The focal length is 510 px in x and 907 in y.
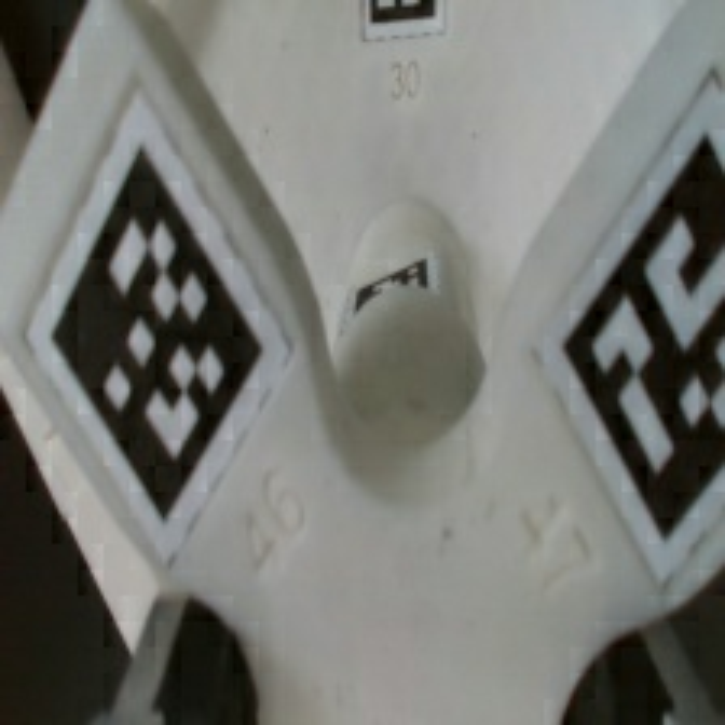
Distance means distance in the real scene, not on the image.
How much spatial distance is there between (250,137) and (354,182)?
0.113ft

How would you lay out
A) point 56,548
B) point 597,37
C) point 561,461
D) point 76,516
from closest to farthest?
point 561,461 → point 597,37 → point 76,516 → point 56,548

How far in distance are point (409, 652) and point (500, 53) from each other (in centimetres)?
12.5

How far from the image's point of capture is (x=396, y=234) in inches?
6.39

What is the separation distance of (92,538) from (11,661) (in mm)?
89

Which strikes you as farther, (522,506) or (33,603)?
(33,603)

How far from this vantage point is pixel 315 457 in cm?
6.6

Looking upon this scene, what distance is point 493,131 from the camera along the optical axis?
0.547 feet

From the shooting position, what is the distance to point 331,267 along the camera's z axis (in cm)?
16.6

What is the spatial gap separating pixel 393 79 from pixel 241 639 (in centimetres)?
12.2

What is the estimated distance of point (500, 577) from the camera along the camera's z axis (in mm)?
68

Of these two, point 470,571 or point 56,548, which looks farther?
point 56,548

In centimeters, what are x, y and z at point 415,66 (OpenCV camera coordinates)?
(1.6, -5.3, 16.5)

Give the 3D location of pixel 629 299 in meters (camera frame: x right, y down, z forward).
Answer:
(0.029, -0.004, 0.057)

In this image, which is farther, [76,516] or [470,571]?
[76,516]

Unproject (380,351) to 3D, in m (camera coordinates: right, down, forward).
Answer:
(0.003, -0.001, 0.107)

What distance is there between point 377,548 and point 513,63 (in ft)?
0.41

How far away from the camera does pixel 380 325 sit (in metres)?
0.11

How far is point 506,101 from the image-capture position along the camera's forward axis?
0.17 metres

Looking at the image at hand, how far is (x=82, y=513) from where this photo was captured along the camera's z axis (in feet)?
0.59

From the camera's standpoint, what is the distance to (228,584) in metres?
0.07

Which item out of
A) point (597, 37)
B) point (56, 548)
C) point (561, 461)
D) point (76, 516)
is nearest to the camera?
point (561, 461)
